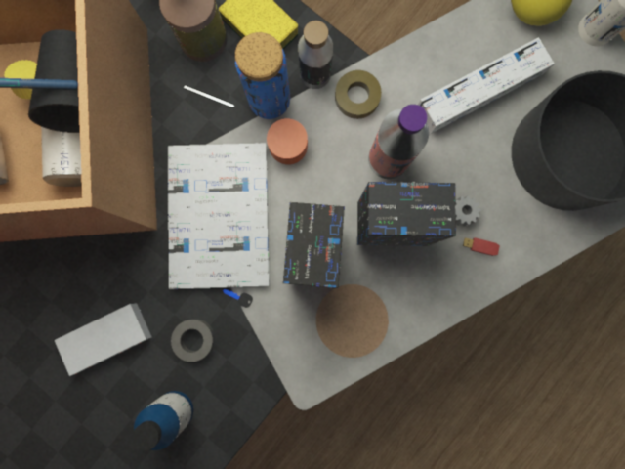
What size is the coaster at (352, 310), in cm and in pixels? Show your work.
Physical span ~ 10.0 cm
Endpoints: (352, 284), (352, 357)
Span in the image = 357 - 284 = 73 px
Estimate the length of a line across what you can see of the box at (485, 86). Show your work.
Physical span ~ 4.7 cm
Endpoints: (477, 70), (492, 100)
Span in the image = sqrt((492 - 477)**2 + (100 - 70)**2) = 34 px
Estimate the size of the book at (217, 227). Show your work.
Physical span ~ 20.0 cm
Endpoints: (216, 145), (219, 286)
Span in the image = sqrt((219 - 216)**2 + (286 - 145)**2) = 141 px
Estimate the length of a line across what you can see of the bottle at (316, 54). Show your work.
Physical span ~ 4.3 cm
Endpoints: (299, 54), (332, 54)
Span in the image = 332 - 299 = 33 px
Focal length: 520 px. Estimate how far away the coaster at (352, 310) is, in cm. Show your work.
Distance from the camera = focal length * physical span / span in the image = 520 * 10.0 / 73 = 71.2 cm
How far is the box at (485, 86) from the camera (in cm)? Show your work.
Distance from the camera = focal length * physical span / span in the image = 520 * 4.7 / 34 = 71.9 cm
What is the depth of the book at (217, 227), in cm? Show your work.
Distance from the camera = focal length * physical span / span in the image = 520 * 20.0 / 141 = 73.8 cm
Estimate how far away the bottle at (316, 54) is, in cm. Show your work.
Distance from the camera = focal length * physical span / span in the image = 520 * 4.3 / 33 = 67.8 cm
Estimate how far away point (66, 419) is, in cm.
71.5
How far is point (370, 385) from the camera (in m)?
1.338
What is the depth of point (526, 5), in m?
0.716
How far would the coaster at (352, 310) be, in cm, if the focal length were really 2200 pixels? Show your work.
Distance from the camera = focal length * physical span / span in the image = 2200 * 10.0 / 73 = 301.4 cm
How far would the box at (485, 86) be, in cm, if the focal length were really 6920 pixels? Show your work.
Distance from the camera = focal length * physical span / span in the image = 6920 * 4.7 / 34 = 956.6 cm
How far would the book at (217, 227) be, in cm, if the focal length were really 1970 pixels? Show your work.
Distance from the camera = focal length * physical span / span in the image = 1970 * 20.0 / 141 = 279.4 cm
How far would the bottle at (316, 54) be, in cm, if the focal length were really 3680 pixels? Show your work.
Distance from the camera = focal length * physical span / span in the image = 3680 * 4.3 / 33 = 479.5 cm
